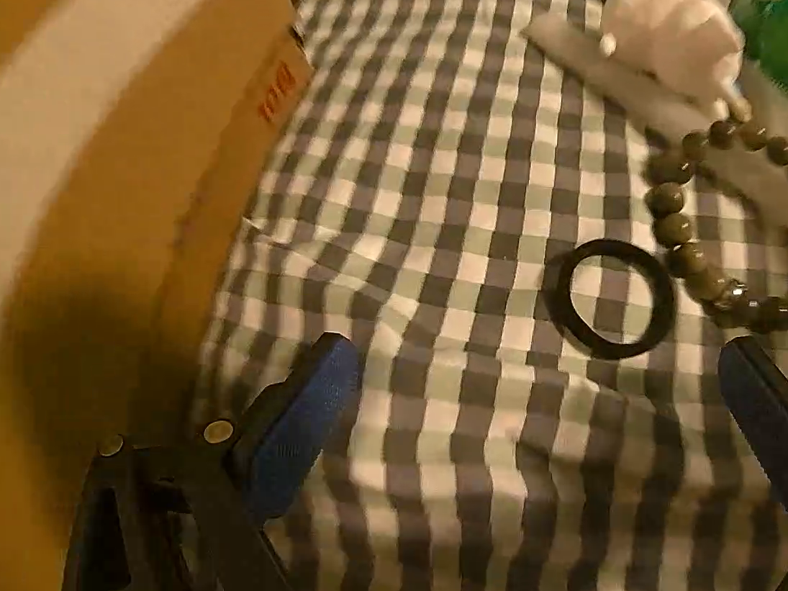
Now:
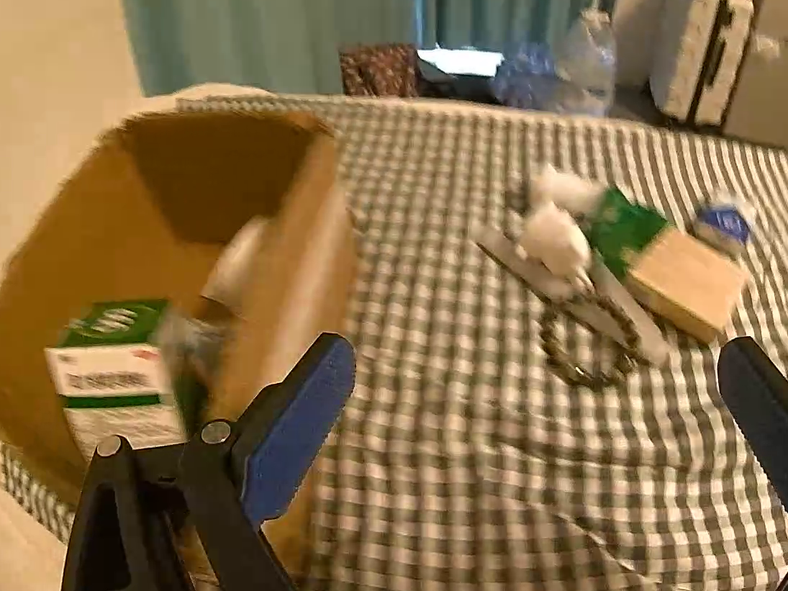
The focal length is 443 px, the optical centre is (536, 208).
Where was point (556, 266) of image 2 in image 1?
[678, 73]
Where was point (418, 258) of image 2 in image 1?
[414, 60]
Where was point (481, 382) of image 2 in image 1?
[512, 308]
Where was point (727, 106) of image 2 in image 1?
out of view
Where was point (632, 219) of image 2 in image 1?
out of view
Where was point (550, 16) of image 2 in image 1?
out of view
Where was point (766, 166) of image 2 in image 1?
out of view
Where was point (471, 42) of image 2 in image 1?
out of view
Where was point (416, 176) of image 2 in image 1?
out of view
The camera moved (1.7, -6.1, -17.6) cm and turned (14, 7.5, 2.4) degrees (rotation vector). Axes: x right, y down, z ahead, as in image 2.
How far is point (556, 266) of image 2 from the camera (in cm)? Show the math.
Match in image 1: (678, 73)
Lens distortion: too large to triangulate
Depth by eye ≈ 35.7 cm
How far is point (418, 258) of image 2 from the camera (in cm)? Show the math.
Match in image 1: (414, 60)
Lens distortion: too large to triangulate
Depth by eye ≈ 36.9 cm
